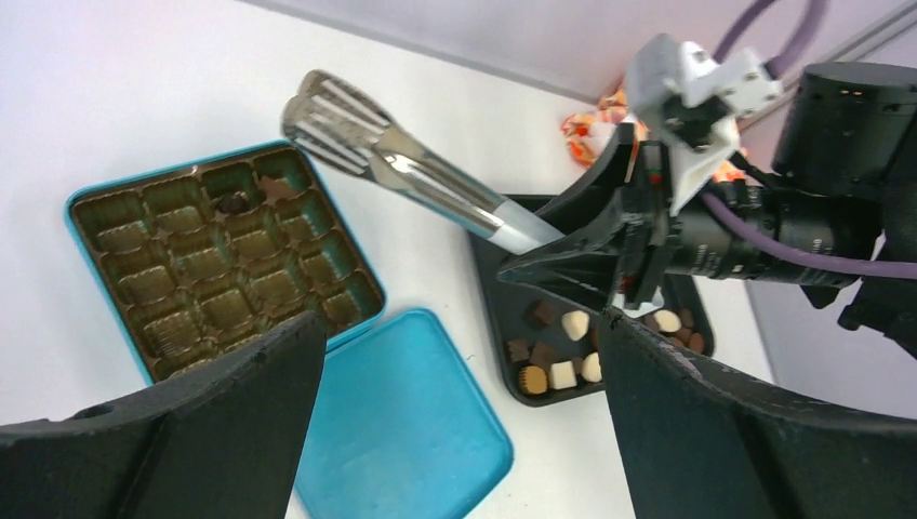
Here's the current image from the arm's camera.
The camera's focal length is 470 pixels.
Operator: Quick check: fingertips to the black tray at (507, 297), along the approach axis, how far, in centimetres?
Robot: About 22.3 centimetres
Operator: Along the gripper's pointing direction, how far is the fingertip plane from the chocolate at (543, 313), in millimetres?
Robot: About 209 millimetres
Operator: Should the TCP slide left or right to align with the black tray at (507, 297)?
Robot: Right
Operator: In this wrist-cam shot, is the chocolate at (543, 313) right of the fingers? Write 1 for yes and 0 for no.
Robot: 1
